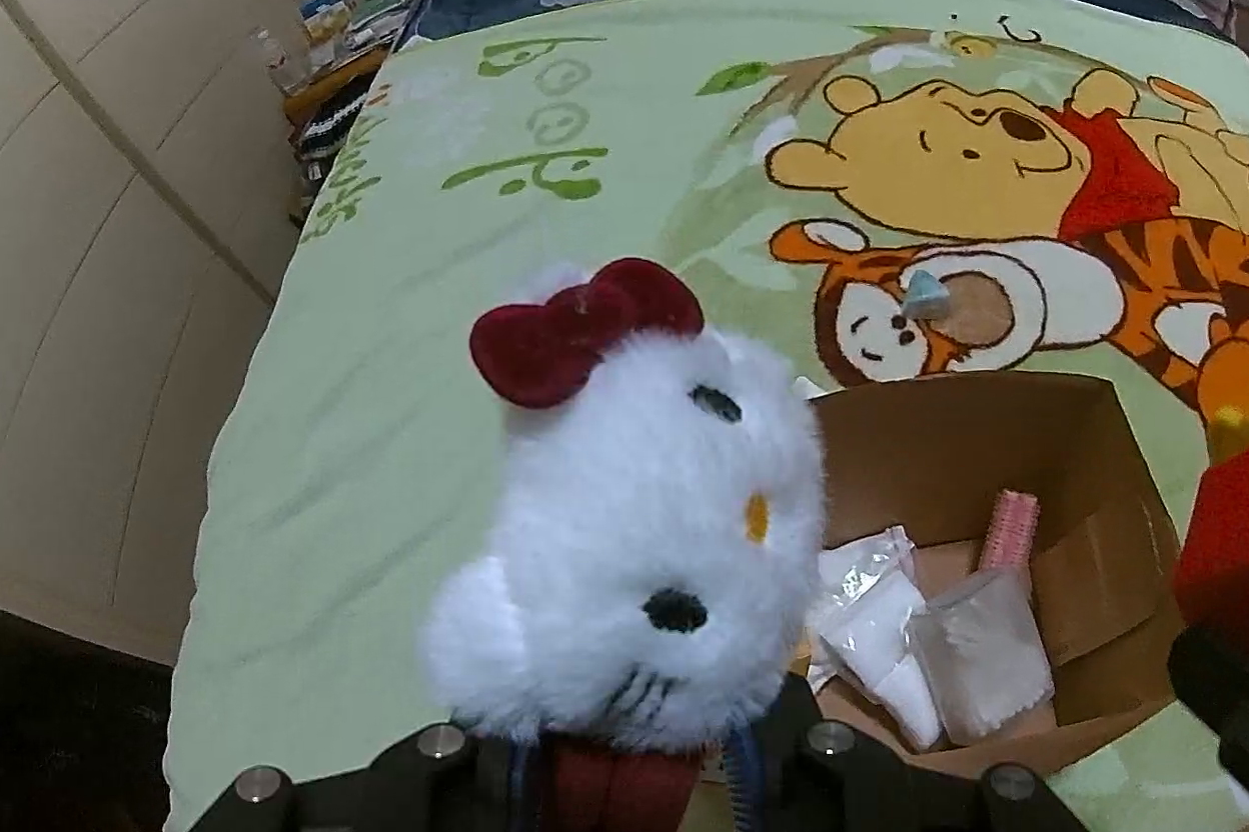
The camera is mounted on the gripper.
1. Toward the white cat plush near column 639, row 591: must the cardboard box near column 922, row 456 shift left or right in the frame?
left
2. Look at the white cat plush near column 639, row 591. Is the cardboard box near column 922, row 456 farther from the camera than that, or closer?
farther
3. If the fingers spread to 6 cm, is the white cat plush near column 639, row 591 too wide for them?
no
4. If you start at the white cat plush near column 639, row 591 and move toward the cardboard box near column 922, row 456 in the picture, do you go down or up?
up
